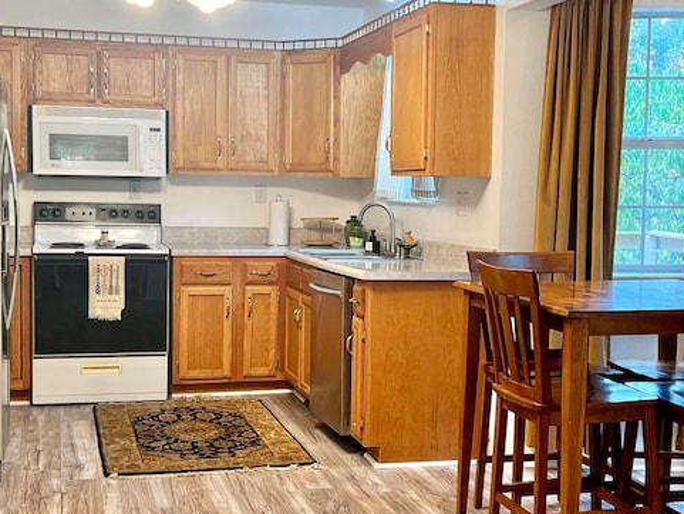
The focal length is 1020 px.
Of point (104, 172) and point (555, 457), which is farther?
point (104, 172)

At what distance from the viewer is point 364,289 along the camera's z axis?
458 cm

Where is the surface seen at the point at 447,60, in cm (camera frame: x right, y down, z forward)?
(48, -90, 473)

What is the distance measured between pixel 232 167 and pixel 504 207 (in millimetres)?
2315

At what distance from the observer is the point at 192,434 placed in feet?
16.9

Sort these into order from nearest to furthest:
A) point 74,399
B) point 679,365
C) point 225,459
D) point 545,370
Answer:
1. point 545,370
2. point 679,365
3. point 225,459
4. point 74,399

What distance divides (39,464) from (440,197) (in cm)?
240

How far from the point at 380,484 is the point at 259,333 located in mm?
2061

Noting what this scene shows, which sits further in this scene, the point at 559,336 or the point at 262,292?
the point at 262,292

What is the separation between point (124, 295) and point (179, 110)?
125 centimetres

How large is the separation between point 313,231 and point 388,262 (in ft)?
5.86

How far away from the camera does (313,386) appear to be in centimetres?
540

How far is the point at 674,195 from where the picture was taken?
523 centimetres

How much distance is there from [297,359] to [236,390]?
64 cm

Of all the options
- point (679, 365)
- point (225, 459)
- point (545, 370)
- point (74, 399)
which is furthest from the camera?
point (74, 399)

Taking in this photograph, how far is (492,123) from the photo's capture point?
4.77 meters

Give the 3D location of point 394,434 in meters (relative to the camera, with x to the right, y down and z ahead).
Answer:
(0.24, 0.81, 4.63)

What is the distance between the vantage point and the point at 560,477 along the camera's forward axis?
3.14 m

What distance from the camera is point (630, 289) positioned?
12.2ft

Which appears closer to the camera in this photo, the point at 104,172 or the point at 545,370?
the point at 545,370

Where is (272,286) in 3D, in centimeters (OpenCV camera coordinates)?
(-42, 18, 624)

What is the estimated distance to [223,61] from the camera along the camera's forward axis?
6444 millimetres

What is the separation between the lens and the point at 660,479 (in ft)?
11.4
